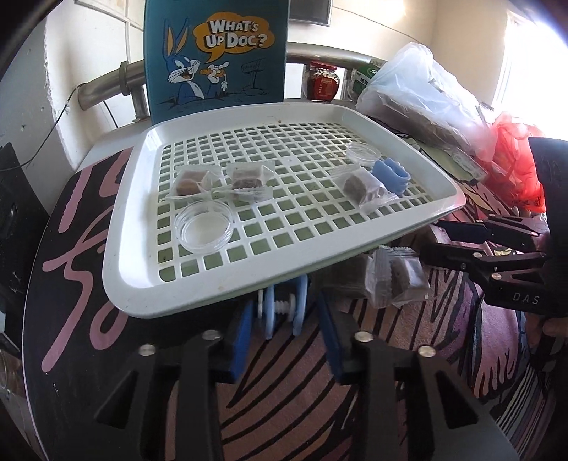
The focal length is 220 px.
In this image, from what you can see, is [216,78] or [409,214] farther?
[216,78]

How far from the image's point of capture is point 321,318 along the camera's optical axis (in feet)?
0.34

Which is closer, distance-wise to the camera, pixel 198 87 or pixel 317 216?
pixel 317 216

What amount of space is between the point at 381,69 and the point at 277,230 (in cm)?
45.3

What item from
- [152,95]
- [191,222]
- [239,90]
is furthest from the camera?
[239,90]

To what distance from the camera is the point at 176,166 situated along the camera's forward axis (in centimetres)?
19.6

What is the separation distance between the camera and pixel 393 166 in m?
0.19

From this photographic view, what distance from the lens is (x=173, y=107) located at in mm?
297

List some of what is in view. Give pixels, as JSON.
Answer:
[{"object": "red bag", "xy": [515, 160]}]

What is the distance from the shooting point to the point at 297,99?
0.45 metres

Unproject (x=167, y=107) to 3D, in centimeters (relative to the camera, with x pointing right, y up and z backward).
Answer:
(-20.7, 22.7, -29.0)

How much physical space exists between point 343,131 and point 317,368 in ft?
0.98

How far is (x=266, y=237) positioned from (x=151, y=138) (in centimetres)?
20.3

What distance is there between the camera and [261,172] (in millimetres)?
161

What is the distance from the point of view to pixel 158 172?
7.42 inches

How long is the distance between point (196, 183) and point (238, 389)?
13.9 centimetres

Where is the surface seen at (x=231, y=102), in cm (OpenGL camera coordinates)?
(-9.9, 25.0, -33.8)

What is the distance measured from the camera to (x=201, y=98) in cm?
31.1
